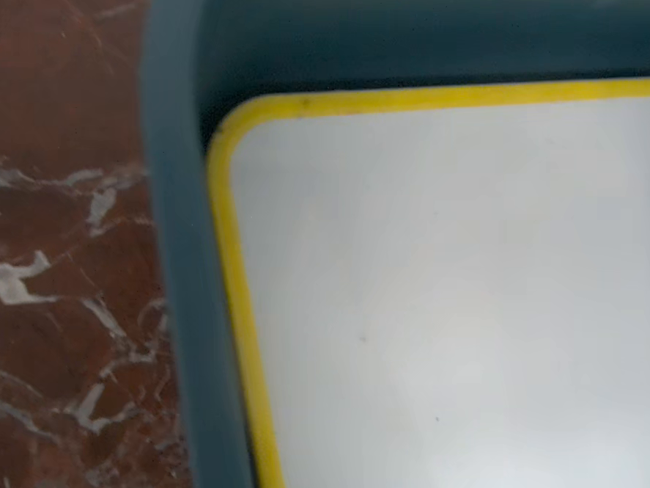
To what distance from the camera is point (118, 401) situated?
0.404 ft

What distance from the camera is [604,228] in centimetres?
16.5

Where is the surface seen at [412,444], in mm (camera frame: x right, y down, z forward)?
(22, 48, 125)

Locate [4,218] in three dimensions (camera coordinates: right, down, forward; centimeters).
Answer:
(-8.4, -0.6, 12.2)

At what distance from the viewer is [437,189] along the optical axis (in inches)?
5.61

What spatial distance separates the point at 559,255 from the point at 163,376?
4.71 inches

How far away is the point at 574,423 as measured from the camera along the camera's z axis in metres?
0.145

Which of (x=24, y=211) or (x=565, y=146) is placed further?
(x=565, y=146)

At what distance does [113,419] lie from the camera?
0.122m

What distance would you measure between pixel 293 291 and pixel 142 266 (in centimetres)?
4.5

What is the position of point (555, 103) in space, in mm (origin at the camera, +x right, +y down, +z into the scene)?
(68, -38, 166)

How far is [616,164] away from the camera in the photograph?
17.3 centimetres

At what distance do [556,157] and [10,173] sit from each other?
15.7 cm

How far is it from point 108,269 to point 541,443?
0.128 metres

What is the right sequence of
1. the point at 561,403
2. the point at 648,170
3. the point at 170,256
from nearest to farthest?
1. the point at 170,256
2. the point at 561,403
3. the point at 648,170

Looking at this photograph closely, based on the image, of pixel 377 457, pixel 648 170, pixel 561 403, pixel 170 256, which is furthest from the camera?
pixel 648 170

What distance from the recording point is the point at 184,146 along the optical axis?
71 millimetres

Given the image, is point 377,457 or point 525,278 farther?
point 525,278

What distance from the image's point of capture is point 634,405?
6.12 inches

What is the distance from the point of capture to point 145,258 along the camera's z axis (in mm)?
134

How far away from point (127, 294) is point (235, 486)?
0.082 metres

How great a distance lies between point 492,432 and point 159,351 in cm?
9.3

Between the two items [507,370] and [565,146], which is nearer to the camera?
[507,370]
